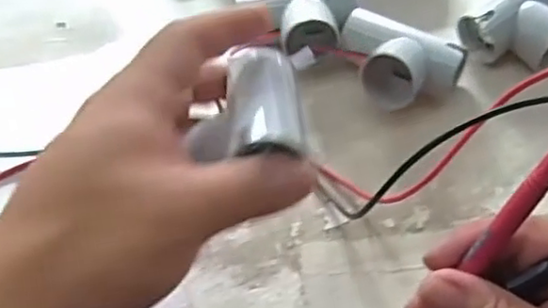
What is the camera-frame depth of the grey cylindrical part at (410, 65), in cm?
39.7
